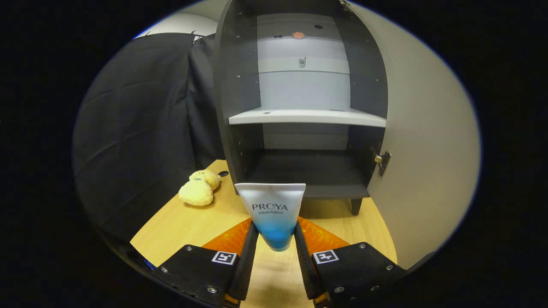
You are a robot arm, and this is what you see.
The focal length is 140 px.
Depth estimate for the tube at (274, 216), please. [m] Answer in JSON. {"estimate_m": 0.106}
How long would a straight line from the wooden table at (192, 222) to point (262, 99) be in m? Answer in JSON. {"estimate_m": 0.556}
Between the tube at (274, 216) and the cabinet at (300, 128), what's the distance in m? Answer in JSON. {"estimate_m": 0.464}
